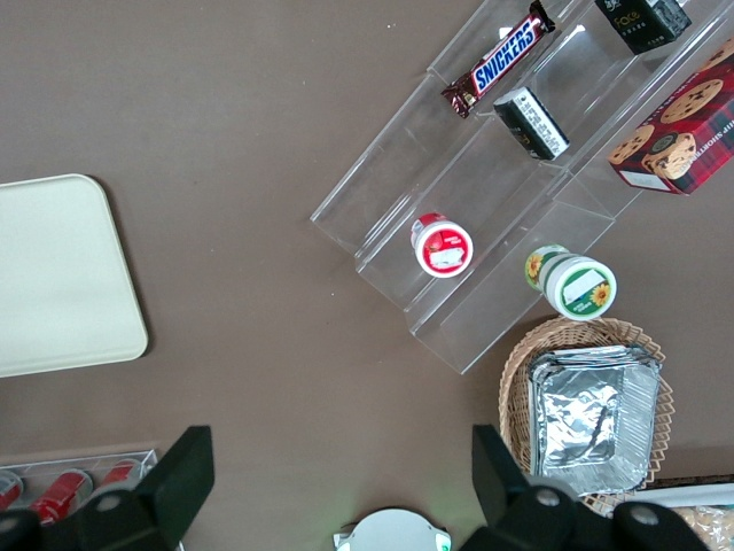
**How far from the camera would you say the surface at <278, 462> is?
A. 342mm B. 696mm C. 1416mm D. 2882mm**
B

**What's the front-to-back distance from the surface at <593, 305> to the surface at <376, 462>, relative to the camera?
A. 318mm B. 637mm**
A

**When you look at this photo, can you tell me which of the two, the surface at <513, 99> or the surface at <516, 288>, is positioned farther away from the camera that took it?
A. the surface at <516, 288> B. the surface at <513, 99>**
A

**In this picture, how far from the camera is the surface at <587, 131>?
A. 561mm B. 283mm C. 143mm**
A

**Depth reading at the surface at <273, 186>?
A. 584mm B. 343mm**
A

